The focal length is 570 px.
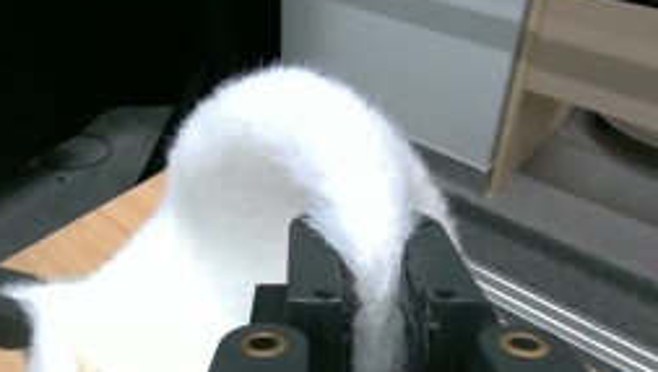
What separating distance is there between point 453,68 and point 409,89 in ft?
0.508

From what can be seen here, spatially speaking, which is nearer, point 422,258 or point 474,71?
point 422,258

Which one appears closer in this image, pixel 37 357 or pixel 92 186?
pixel 37 357

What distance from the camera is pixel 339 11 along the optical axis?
5.189ft

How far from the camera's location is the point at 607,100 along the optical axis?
4.176ft

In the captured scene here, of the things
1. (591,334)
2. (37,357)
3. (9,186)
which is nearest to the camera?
(37,357)

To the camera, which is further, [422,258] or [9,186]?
[9,186]

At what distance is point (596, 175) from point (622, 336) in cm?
59.6

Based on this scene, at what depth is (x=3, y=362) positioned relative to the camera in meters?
0.436

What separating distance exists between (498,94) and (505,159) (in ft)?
0.648

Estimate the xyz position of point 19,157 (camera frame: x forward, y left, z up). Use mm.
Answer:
(1565, 869, 80)

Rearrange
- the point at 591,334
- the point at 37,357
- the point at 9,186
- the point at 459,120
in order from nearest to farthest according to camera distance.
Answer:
the point at 37,357 → the point at 591,334 → the point at 459,120 → the point at 9,186

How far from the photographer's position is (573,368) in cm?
6.4

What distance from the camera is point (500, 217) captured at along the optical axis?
149.8 cm

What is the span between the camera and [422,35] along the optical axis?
57.34 inches

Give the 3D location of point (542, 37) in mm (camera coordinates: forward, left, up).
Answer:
(1294, -476, 330)

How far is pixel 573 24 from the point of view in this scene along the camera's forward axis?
1.239 metres

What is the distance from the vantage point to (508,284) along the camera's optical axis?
1290mm

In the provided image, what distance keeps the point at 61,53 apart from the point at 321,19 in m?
0.720

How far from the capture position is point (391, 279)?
93 millimetres

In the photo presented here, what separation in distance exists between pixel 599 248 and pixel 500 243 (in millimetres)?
238

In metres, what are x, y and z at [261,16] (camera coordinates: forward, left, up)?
(1.555, 0.184, 0.456)

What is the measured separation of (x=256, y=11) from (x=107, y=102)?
0.550 metres
